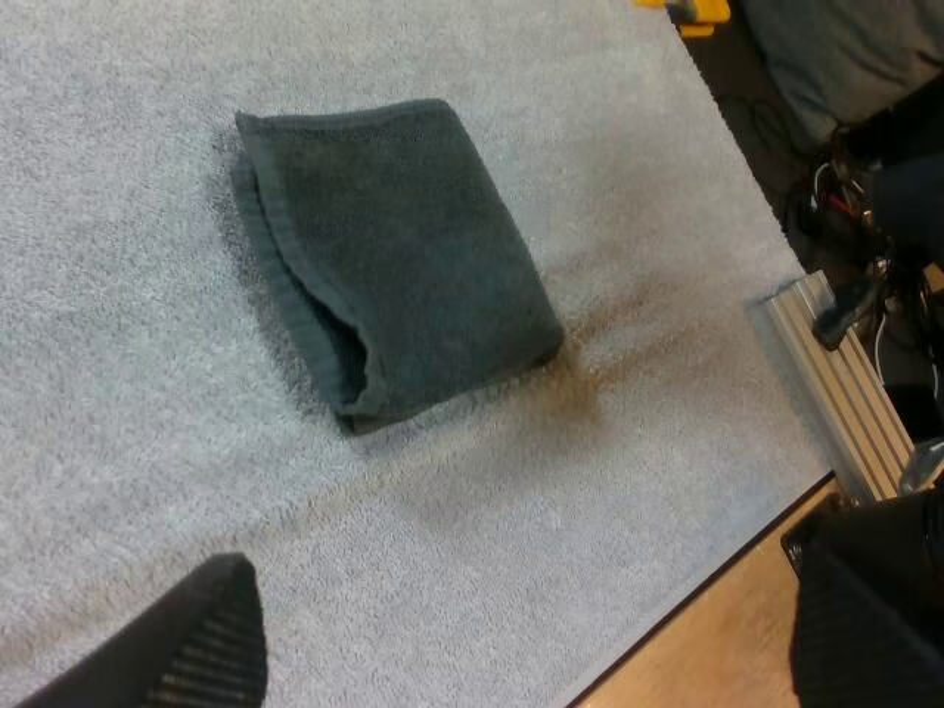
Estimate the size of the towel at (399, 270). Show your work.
True size: about 15.6 cm
Edges: (332, 115), (453, 394)
Size in the image = sqrt((453 - 332)^2 + (394 - 115)^2) = 304 px
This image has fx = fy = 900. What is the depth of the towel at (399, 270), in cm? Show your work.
Depth = focal length * true size / size in the image = 900 * 15.6 / 304 = 46.2 cm
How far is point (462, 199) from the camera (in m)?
0.48
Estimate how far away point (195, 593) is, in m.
0.09
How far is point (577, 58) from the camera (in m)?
0.61
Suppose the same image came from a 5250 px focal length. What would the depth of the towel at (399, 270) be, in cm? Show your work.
Depth = focal length * true size / size in the image = 5250 * 15.6 / 304 = 269.4 cm
